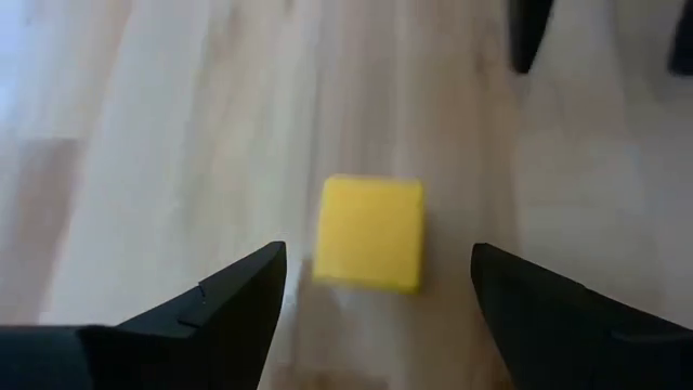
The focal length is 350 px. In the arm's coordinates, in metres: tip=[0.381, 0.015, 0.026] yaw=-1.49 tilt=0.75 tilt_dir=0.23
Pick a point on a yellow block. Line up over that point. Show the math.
Yellow block: at (370, 232)
Spot straight below the gripper: (381, 259)
Error right in the picture ≈ -0.003 m
Error up in the picture ≈ 0.004 m
Picture right, in the arm's axes = (cos(yaw), sin(yaw)) = (cos(-1.49), sin(-1.49)) = (0.081, -0.997)
Picture up, in the arm's axes = (-sin(yaw), cos(yaw)) = (0.997, 0.081)
Move = error right × picture right + error up × picture up = -0.003 × (0.081, -0.997) + 0.004 × (0.997, 0.081) = (0.004, 0.003) m
Target = tip + move = (0.381, 0.015) + (0.004, 0.003) = (0.385, 0.018) m
Length of the move = √(0.004² + 0.003²) = 0.005 m
Lined up before moving (within 0.02 m)? 0.005 < 0.02, so yes
